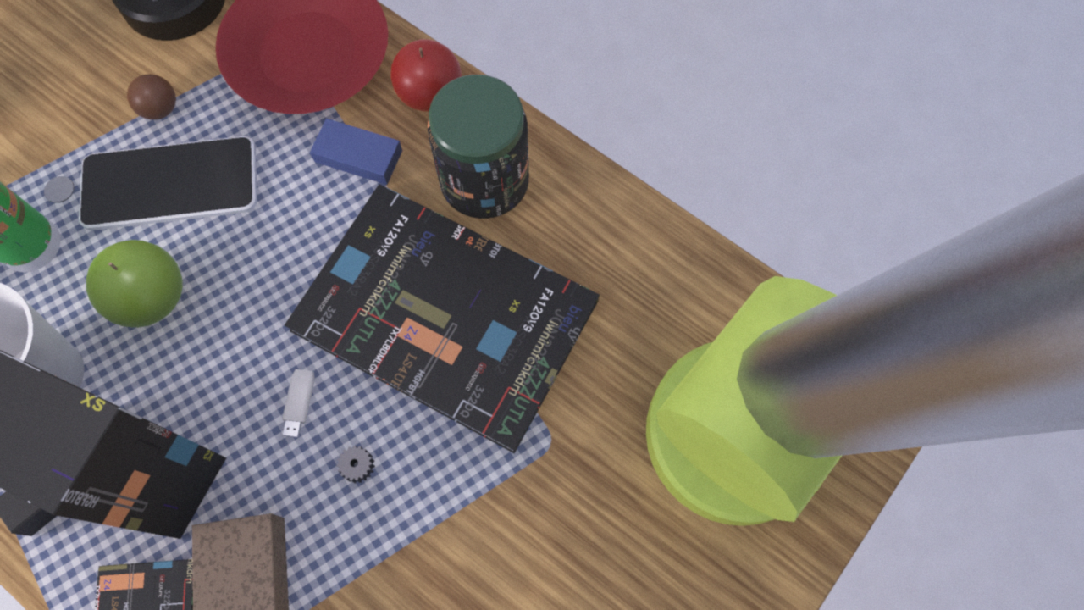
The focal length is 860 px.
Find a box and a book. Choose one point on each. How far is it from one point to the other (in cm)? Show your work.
Box: pixel (96, 456), depth ≈ 50.6 cm
Book: pixel (445, 316), depth ≈ 70.4 cm
Gap across the image ≈ 19.9 cm
Depth gap = 70.4 - 50.6 = 19.8 cm
Distance = sqrt(gap across the image^2 + depth gap^2) = sqrt(19.9^2 + 19.8^2) = 28.1 cm
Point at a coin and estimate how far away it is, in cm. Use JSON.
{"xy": [58, 189], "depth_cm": 75.8}
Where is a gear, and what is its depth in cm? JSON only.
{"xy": [350, 462], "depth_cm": 66.7}
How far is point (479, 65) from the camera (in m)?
1.629
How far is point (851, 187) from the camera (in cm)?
154.6
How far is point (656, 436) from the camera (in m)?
0.654
